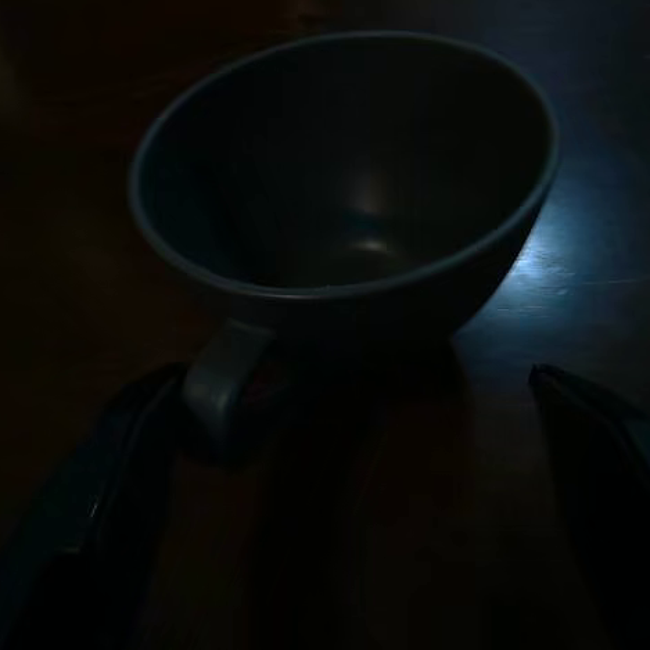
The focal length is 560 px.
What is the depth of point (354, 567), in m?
0.126
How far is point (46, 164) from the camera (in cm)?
27.3
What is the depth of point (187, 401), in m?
0.099
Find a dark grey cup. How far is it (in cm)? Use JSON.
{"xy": [345, 205], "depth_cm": 17.0}
